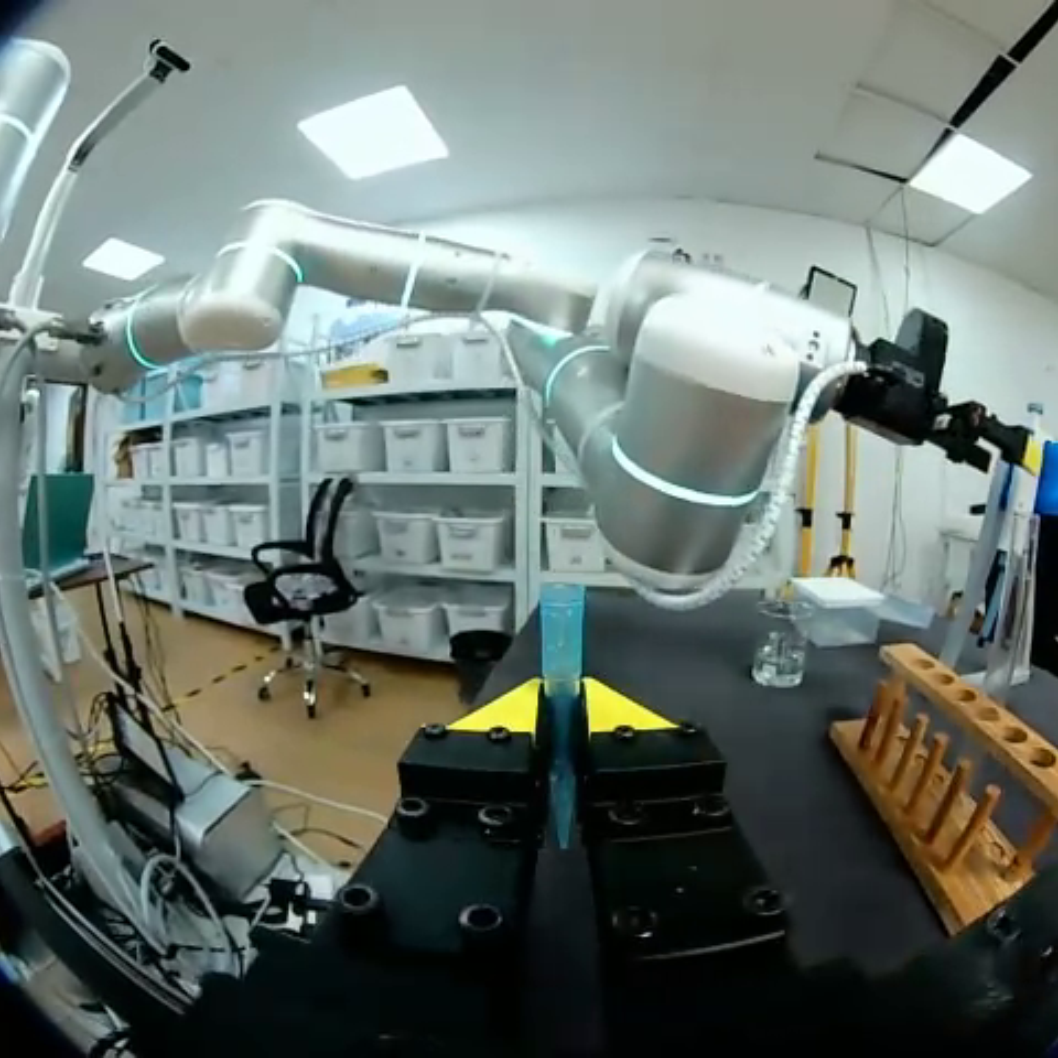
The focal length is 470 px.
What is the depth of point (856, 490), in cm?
222.8
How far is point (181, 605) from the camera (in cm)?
236.3
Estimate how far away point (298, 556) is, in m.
2.060
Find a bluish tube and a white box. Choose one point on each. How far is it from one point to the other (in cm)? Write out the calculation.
Bluish tube: pixel (563, 684), depth ≈ 11.3 cm
White box: pixel (479, 441), depth ≈ 197.2 cm
Difference across the image ≈ 51.3 cm
Depth difference = 197.2 - 11.3 = 185.9 cm
Straight-line distance = sqrt(difference across the image^2 + depth difference^2) = sqrt(51.3^2 + 185.9^2) = 192.8 cm
